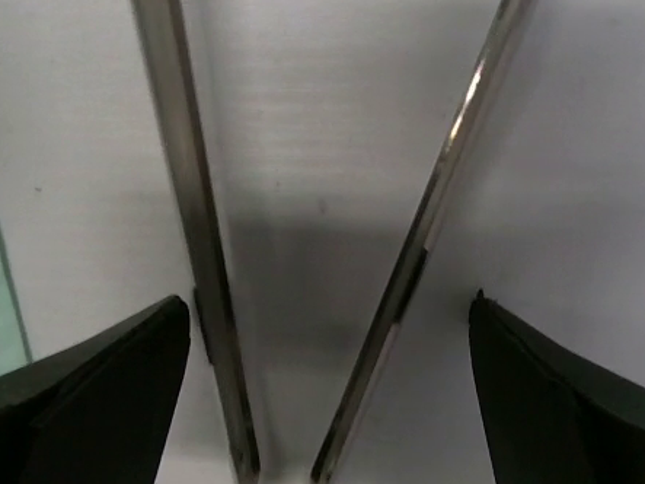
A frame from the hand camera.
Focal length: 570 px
1. whether the point at (433,200) is farther from the viewer than the point at (220,410)
No.
2. Tell me if the point at (539,162) is beyond 90 millimeters from the camera.
Yes.
3. The point at (168,13) — depth (millimeters)? Reply in plain English.
From the lens, the point at (168,13) is about 127 millimeters away.
4. How far does the camera sit from the point at (334,137) (millimeters)? Reply in plain English.
The point at (334,137) lies at roughly 133 millimeters from the camera.
5. Any idea how far the point at (539,162) is from the point at (475,368) (millimeters)? Reply in plain English.
The point at (475,368) lies at a distance from the point at (539,162) of about 53 millimeters.
6. Work out how far the point at (524,175) is from the camera's viewpoint. (in millimeters) Reply in plain English.
The estimated depth of the point at (524,175) from the camera is 132 millimeters.
7. Tell me the distance between the camera and the point at (475,368). (in millimeters) Reply in plain English.
The scene depth at the point at (475,368) is 141 millimeters.
8. Estimate how far the point at (524,175) lies from the point at (220,410) in the physical scene. (in millimeters) Reply in plain English.
The distance from the point at (220,410) to the point at (524,175) is 109 millimeters.
